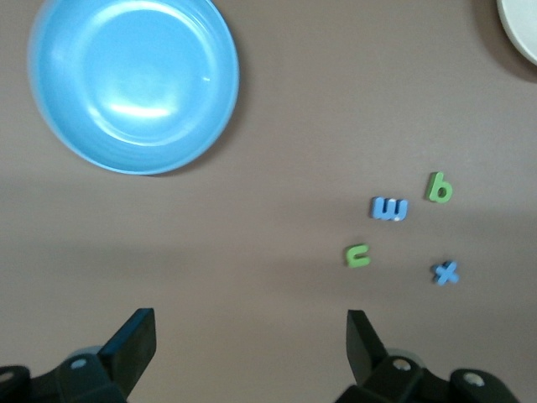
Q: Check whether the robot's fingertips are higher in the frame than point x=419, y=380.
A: Yes.
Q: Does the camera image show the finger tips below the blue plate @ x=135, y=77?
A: Yes.
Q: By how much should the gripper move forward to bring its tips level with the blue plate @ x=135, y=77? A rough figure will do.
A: 7 in.
